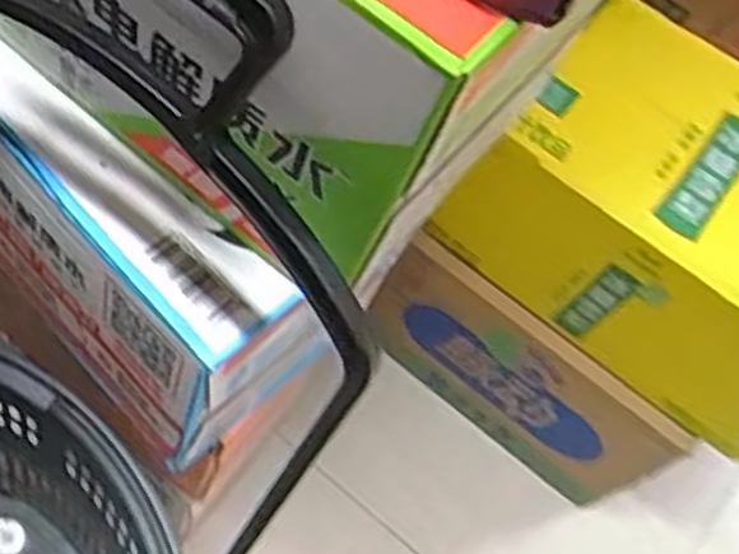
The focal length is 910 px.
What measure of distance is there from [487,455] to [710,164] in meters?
0.459

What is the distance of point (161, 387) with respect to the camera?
1.849 feet

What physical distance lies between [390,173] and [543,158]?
469mm

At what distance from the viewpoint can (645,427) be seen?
999 millimetres

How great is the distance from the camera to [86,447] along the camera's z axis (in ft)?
2.310

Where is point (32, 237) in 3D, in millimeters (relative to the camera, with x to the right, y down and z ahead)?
(-222, -25, 574)

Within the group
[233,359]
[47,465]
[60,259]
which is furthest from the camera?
[47,465]

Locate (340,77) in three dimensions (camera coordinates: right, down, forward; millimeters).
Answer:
(-12, -83, 377)

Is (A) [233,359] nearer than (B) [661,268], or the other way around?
(A) [233,359]

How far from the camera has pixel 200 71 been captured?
43.1cm

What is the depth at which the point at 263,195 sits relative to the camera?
0.405 meters

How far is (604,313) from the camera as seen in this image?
93.7cm

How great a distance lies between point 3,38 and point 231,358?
25.3 cm

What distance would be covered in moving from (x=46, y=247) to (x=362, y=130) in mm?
275

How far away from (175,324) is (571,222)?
0.478 meters

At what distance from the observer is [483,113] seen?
1.516 feet

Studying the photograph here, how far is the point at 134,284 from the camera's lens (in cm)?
50.4

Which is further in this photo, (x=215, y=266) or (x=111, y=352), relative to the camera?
(x=111, y=352)

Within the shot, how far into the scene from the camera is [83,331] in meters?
0.624

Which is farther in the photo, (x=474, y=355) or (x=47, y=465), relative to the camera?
(x=474, y=355)

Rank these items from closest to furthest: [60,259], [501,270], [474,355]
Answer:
[60,259]
[501,270]
[474,355]

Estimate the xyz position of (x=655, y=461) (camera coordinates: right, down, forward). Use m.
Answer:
(0.287, 0.189, 1.034)

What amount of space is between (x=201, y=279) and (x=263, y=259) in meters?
0.039
